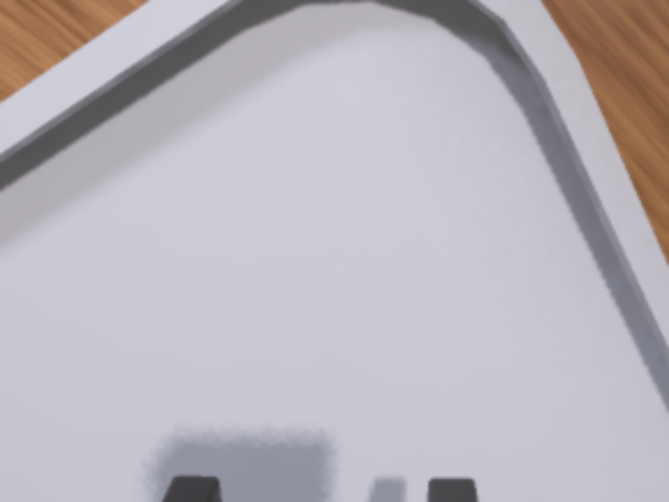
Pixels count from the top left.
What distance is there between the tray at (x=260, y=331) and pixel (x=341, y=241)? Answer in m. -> 0.031 m
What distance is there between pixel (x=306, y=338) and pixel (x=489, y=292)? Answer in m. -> 0.046 m
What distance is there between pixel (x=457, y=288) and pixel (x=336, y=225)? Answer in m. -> 0.032 m
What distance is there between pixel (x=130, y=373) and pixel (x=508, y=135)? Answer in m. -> 0.108 m
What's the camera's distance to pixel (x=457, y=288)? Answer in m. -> 0.151 m
